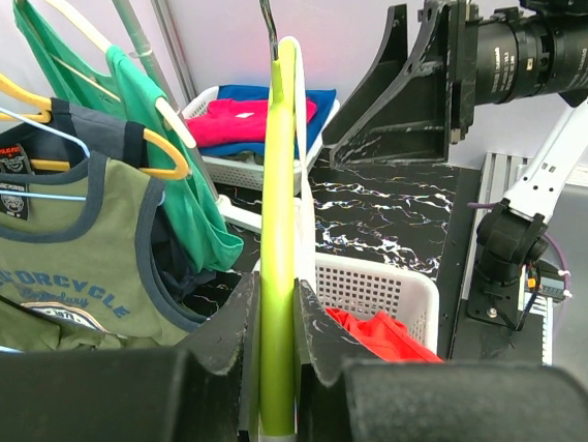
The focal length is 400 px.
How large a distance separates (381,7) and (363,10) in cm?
3.5

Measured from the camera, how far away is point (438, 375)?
0.033 m

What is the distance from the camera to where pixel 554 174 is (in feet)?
1.772

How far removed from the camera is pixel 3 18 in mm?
622

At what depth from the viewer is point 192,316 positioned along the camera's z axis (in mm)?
554

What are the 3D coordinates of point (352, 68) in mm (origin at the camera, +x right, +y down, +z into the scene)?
(124, -319, 859)

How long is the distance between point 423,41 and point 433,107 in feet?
0.141

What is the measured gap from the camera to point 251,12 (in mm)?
856

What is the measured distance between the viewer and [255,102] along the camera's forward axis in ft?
3.039

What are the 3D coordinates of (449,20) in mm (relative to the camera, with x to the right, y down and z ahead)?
(92, -119, 243)

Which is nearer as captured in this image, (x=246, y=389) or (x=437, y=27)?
(x=246, y=389)

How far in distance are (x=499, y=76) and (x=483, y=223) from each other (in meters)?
0.351

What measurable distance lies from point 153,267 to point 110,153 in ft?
0.500

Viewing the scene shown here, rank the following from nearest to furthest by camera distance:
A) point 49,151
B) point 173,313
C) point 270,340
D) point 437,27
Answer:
point 270,340 < point 437,27 < point 49,151 < point 173,313

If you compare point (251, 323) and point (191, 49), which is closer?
point (251, 323)

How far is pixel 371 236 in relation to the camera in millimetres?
755

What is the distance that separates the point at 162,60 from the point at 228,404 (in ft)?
3.375

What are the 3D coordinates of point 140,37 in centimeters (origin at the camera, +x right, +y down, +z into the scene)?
(-21.1, -25.1, 55.2)

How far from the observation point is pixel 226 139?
0.779 meters

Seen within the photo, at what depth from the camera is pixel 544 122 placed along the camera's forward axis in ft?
2.610

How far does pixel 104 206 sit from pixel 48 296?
0.753 ft

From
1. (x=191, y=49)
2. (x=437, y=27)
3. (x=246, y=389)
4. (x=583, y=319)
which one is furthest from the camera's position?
(x=191, y=49)

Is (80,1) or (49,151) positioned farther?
(80,1)
